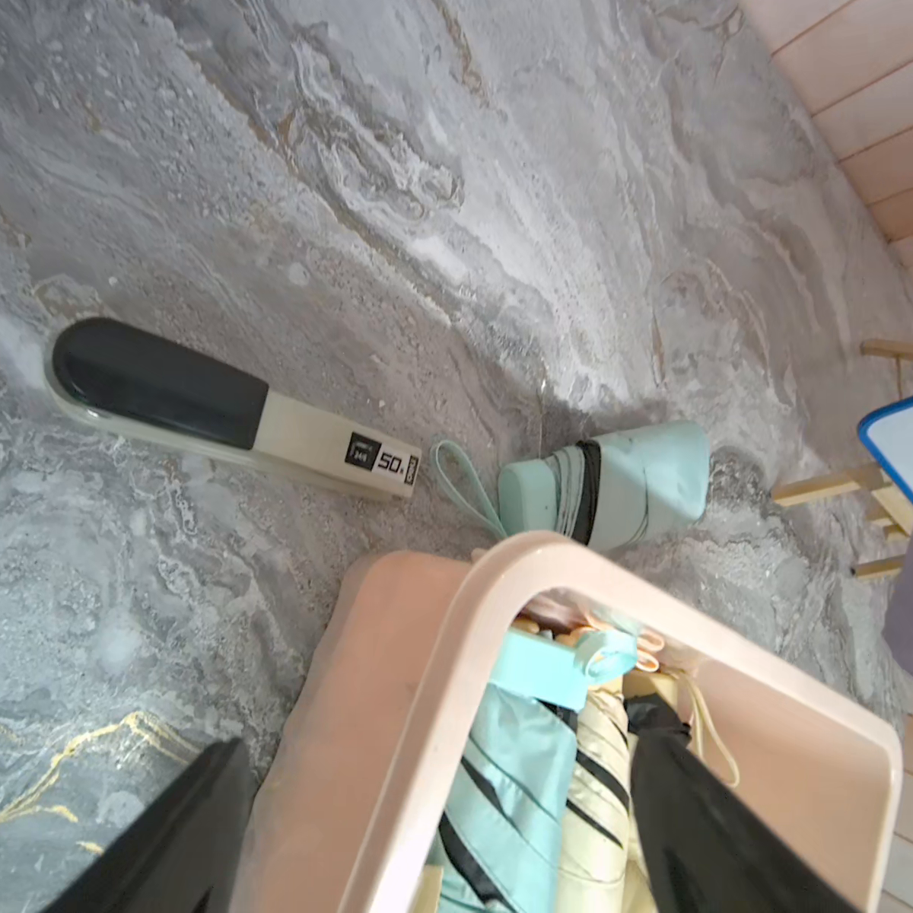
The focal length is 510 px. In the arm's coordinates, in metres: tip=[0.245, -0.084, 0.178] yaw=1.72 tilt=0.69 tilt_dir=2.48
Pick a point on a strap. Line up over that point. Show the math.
Strap: at (487, 515)
Going straight down, the gripper lands at: (259, 579)
Gap right in the image ≈ 0.127 m
Gap up in the image ≈ 0.021 m
Image right, in the arm's axes = (cos(yaw), sin(yaw)) = (cos(1.72), sin(1.72)) = (-0.149, 0.989)
Image up, in the arm's axes = (-sin(yaw), cos(yaw)) = (-0.989, -0.149)
Move = gap right * image right + gap up * image up = 0.127 * (-0.149, 0.989) + 0.021 * (-0.989, -0.149) = (-0.040, 0.122) m
New position = tip + move = (0.245, -0.084) + (-0.040, 0.122) = (0.205, 0.038) m
Distance to move = sqrt((-0.040)^2 + 0.122^2) = 0.128 m
Already lined up (within 0.02 m)? 0.128 >= 0.02, so no
